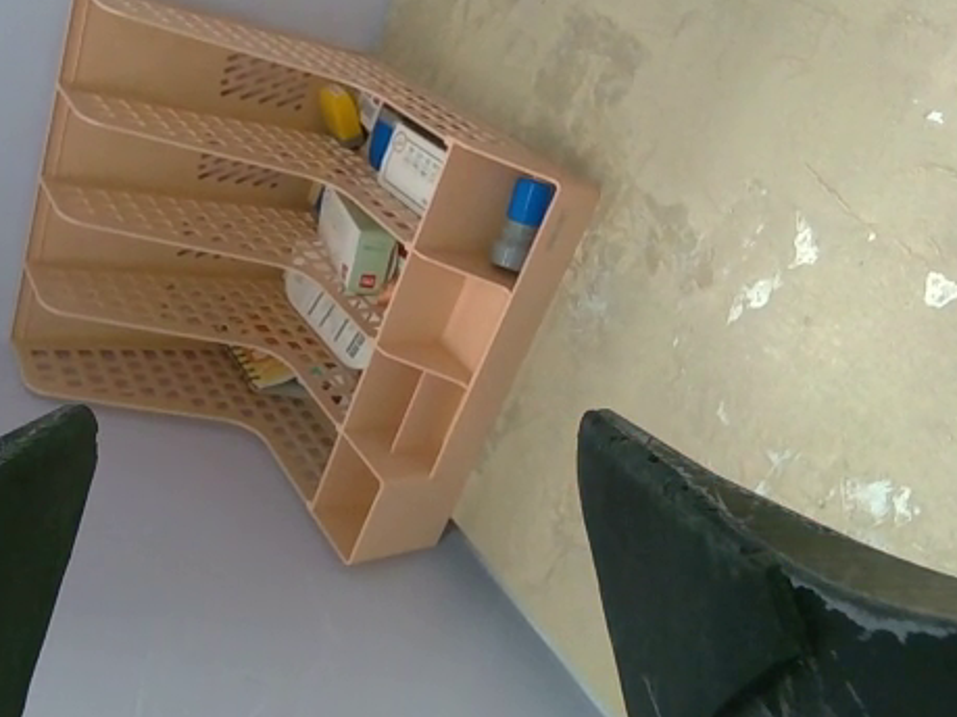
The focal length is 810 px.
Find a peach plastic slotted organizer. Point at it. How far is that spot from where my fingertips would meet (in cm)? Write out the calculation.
Where the fingertips would meet: pixel (336, 427), depth ≈ 14.8 cm
Peach plastic slotted organizer: pixel (159, 232), depth ≈ 66.1 cm
Ahead = object depth - fingertip depth = 66.1 - 14.8 = 51.3 cm
Right of the fingertips ≈ -17.3 cm
Down from the fingertips ≈ -7.2 cm
Straight-line distance = √(ahead² + right² + down²) = √(51.3² + (-17.3)² + (-7.2)²) = 54.6 cm
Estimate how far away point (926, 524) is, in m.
0.40
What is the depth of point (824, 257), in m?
0.44
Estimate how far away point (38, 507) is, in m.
0.12
